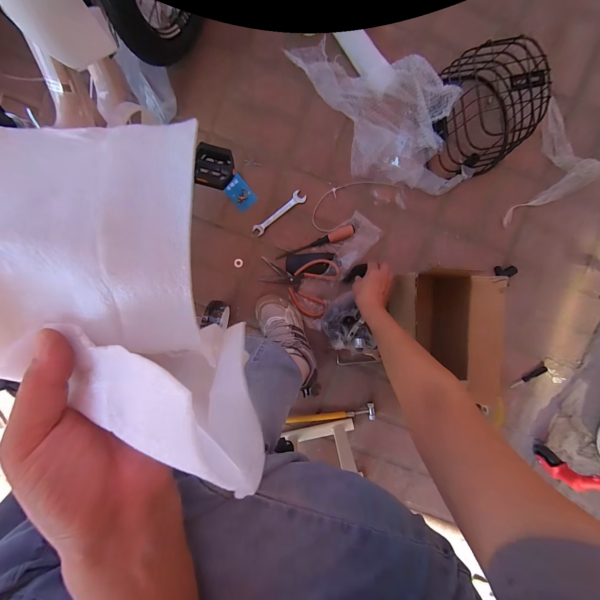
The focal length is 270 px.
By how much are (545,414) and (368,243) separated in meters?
0.644

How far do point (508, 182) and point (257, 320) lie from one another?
0.705 m

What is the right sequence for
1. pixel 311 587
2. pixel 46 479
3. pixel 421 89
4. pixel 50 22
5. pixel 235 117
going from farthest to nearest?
1. pixel 235 117
2. pixel 421 89
3. pixel 50 22
4. pixel 311 587
5. pixel 46 479

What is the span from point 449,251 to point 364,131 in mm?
355

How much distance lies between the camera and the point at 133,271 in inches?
5.03

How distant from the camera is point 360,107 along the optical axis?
0.626m

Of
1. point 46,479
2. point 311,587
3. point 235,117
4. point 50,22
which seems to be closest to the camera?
point 46,479

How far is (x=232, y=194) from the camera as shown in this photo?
0.652 meters

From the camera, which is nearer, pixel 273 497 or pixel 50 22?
pixel 273 497

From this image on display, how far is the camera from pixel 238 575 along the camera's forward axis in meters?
0.218

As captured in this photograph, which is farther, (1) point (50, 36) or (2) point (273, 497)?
(1) point (50, 36)

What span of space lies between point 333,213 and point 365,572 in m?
0.620

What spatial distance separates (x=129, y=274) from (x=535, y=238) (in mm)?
890

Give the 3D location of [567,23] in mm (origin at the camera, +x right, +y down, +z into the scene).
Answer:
(654, -675, 659)

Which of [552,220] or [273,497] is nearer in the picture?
[273,497]

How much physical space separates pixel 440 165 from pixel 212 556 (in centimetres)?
78.9

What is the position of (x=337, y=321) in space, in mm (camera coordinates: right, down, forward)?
(88, 50, 634)

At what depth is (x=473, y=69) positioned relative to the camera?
1.703ft

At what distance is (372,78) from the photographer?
0.619 m

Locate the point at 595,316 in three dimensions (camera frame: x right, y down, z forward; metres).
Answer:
(0.761, 0.044, 0.695)

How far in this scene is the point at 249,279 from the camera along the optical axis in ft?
2.222

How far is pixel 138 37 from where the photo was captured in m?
0.487

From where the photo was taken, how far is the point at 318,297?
686 mm
